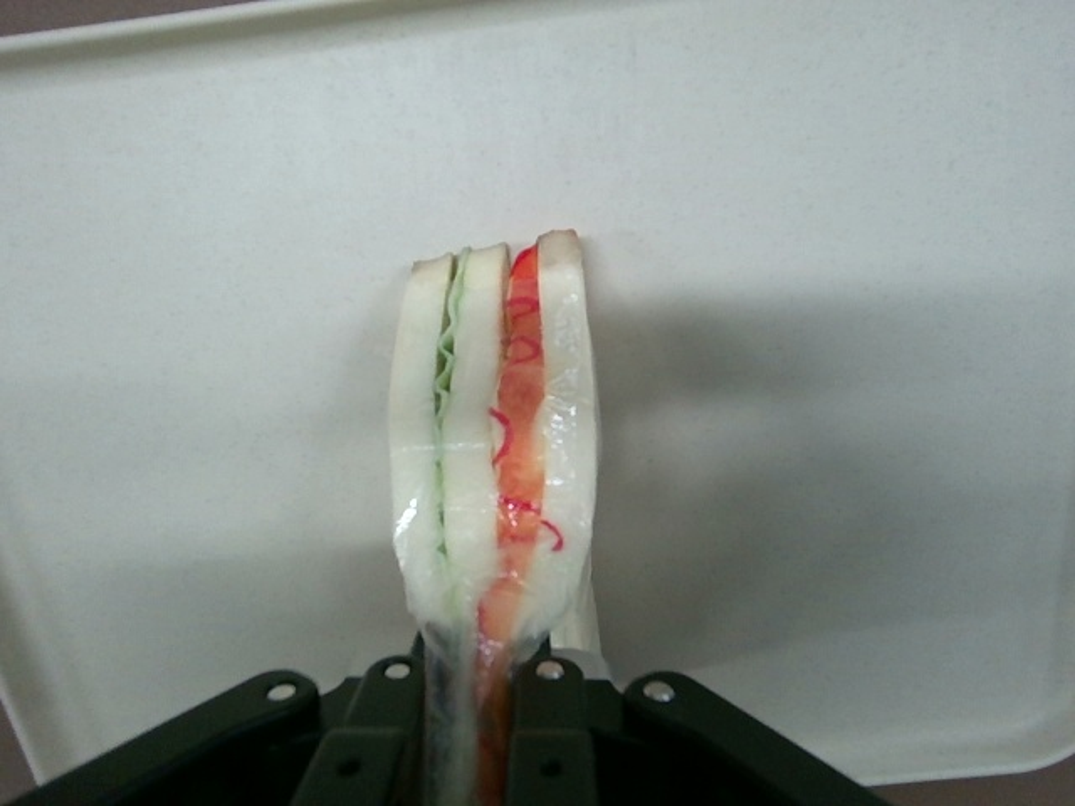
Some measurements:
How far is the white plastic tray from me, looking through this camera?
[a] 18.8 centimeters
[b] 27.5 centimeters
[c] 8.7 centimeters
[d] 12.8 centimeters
a
